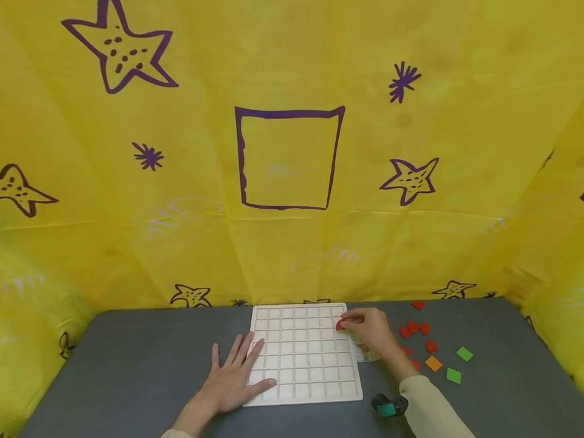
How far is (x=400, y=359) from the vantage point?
466mm

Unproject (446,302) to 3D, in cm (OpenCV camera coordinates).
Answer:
(39.3, 23.7, 69.4)

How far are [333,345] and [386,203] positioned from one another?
361 mm

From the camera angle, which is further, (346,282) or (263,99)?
(346,282)

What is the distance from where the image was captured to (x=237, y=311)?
68.2 centimetres

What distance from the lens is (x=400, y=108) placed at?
390mm

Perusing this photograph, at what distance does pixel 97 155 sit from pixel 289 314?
1.662 ft

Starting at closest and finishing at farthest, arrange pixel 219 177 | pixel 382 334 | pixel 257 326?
1. pixel 219 177
2. pixel 382 334
3. pixel 257 326

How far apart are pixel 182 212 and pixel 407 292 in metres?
0.55

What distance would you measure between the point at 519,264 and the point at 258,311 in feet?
2.01

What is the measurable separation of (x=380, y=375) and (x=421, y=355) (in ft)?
0.36

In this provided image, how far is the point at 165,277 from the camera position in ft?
2.08

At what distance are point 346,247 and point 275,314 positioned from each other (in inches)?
9.99

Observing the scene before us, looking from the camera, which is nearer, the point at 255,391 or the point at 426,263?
the point at 255,391

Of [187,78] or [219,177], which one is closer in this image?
[187,78]

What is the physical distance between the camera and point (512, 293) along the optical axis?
68.9 centimetres

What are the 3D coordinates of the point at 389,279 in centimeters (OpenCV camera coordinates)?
(23.3, 16.1, 65.8)

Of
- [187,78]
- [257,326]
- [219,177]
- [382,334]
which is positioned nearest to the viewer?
[187,78]

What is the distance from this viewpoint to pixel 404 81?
362mm

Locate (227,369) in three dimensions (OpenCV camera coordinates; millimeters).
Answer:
(-123, 320, 555)

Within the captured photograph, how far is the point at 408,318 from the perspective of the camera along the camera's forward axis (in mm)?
655

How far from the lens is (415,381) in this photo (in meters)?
0.43

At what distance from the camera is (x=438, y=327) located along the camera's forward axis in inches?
24.68
